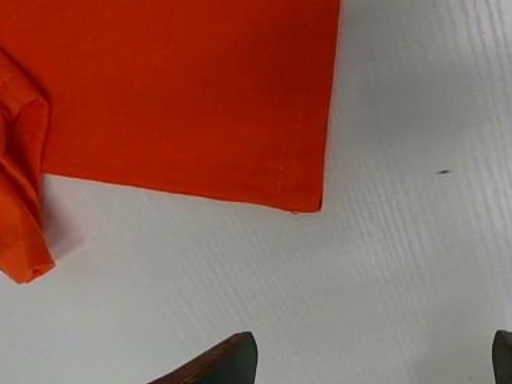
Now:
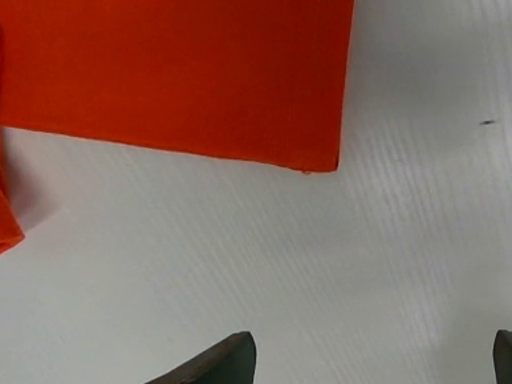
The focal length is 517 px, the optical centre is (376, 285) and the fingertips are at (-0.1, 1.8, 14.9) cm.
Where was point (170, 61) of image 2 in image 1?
[184, 122]
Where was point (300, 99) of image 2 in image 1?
[289, 154]
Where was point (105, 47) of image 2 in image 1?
[131, 111]
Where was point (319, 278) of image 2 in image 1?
[305, 304]
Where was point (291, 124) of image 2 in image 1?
[281, 173]
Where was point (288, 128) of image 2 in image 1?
[279, 176]
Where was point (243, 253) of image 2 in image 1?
[240, 281]
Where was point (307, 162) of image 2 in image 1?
[295, 204]
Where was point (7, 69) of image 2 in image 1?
[52, 128]
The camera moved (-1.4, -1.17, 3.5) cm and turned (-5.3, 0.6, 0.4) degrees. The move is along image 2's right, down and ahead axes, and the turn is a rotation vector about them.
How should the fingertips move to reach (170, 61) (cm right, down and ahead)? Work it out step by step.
Same point in image 1: (184, 122)
Lens distortion: small
Without the rotation = (184, 122) rotated by (5.3, -0.6, -0.4) degrees = (170, 68)
Parallax in y = 68 - 61 = 7 px, too small to triangulate
Estimated depth ≈ 18.6 cm
Right of the camera = (x - centre x) · depth / focal length = (170 - 376) · 18.6 / 517 = -7.4 cm
Down from the camera = (y - centre y) · depth / focal length = (61 - 285) · 18.6 / 517 = -8.1 cm
Offset = (right, down, depth) - fingertips = (-7.4, -8.1, 18.6) - (-0.1, 1.8, 14.9) = (-7.3, -9.9, 3.7) cm
Between the fingers? no
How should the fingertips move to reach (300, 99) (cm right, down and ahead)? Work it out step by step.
Same point in image 1: (289, 154)
Lens distortion: small
Without the rotation = (289, 154) rotated by (5.3, -0.6, -0.4) degrees = (280, 102)
Parallax in x = 280 - 300 = -20 px
Pixels from centre = 280 - 376 = -96 px
Depth = (focal length · move right - pixels from centre · move ahead) / parallax = (517 · (-1.4) - (-96) · 3.5) / (-20) = (-723.8 - (-336)) / (-20) = -387.8 / (-20) = 19.4 cm
Right of the camera = (x - centre x) · depth / focal length = (300 - 376) · 19.4 / 517 = -2.9 cm
Down from the camera = (y - centre y) · depth / focal length = (99 - 285) · 19.4 / 517 = -7.0 cm
Offset = (right, down, depth) - fingertips = (-2.9, -7.0, 19.4) - (-0.1, 1.8, 14.9) = (-2.8, -8.8, 4.5) cm
Between the fingers? no
